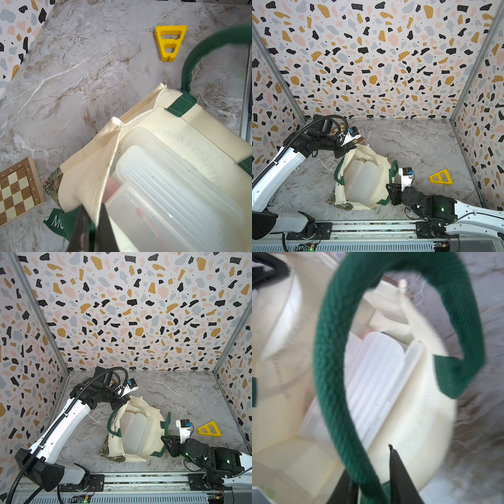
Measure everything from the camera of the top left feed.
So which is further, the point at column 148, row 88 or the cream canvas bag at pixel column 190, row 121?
the point at column 148, row 88
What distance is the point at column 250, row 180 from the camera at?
26.5 cm
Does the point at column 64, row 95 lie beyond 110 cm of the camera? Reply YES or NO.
NO
